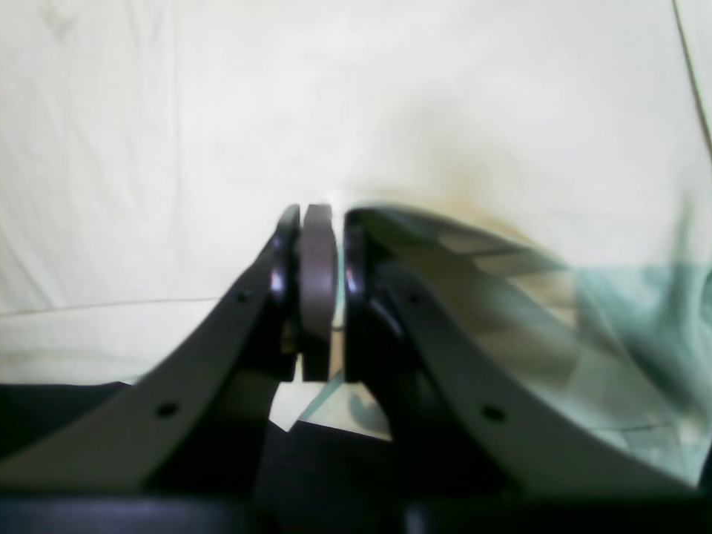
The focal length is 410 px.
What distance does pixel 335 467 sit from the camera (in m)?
0.23

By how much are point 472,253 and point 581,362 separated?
0.05 metres

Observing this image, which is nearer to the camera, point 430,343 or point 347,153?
point 430,343

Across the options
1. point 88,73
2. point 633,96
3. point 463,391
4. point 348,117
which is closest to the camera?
point 463,391

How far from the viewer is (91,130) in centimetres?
27.6

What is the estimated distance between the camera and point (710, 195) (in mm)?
140

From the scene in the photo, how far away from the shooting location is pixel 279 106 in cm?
20.6

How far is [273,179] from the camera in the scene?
0.21 meters

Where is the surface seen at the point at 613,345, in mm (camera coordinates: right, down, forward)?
(90, 27, 148)

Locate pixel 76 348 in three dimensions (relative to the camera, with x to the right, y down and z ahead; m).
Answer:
(-0.238, 0.070, 0.328)

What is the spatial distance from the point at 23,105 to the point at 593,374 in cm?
42.3

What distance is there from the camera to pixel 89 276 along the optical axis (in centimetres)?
30.6

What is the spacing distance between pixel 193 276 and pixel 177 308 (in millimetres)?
29

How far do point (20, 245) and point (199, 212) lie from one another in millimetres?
235

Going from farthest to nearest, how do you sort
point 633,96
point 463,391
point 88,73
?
point 88,73, point 633,96, point 463,391

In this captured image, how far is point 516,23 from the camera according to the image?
0.15 m

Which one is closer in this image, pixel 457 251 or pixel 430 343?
pixel 430 343

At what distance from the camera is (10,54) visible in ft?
1.01

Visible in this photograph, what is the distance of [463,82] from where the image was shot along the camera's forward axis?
165 mm

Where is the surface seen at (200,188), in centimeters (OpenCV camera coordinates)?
(-9.4, -4.8, 24.0)

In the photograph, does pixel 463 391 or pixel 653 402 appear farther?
pixel 653 402

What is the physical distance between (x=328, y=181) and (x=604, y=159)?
0.11 m

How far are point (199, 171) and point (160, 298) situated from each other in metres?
0.10
